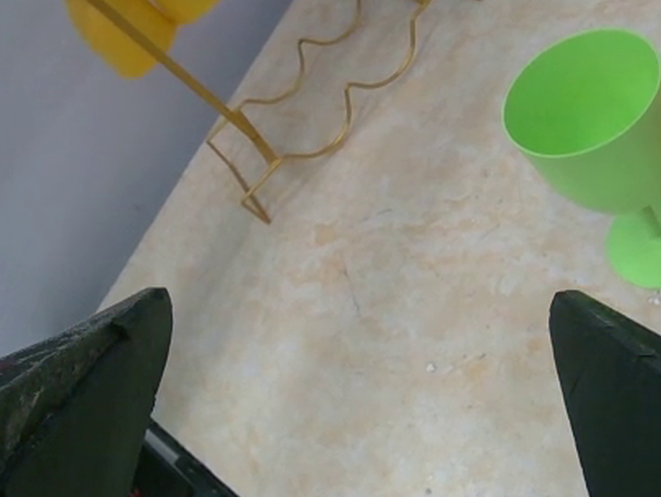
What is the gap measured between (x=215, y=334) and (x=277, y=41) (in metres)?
0.44

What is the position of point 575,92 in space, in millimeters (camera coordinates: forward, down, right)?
(354, -90, 142)

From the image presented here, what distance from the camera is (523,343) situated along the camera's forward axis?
45.2 centimetres

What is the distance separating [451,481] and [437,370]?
82 millimetres

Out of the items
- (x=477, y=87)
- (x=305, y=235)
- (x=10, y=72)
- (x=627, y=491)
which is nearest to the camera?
(x=627, y=491)

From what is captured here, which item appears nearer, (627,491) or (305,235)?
(627,491)

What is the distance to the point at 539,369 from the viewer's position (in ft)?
1.43

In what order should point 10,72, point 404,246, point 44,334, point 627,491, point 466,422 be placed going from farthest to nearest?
point 44,334, point 10,72, point 404,246, point 466,422, point 627,491

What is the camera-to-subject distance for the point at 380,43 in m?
0.74

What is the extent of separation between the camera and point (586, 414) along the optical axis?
0.12 meters

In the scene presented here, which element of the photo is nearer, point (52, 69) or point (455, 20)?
point (455, 20)

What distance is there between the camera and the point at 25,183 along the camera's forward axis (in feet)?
2.69

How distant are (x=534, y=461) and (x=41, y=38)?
73.7 centimetres

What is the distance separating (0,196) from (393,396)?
0.57 m

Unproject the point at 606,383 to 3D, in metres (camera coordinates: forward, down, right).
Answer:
(0.113, 0.024, 0.050)

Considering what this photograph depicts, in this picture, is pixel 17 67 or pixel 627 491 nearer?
pixel 627 491

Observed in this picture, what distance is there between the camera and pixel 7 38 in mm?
772

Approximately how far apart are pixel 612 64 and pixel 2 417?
340mm

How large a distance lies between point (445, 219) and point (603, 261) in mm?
150

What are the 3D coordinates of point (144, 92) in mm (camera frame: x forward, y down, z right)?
(888, -216, -256)

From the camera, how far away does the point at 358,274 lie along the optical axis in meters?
0.59

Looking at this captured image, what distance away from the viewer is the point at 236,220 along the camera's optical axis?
0.75 metres

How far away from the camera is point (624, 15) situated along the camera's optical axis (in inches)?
20.92
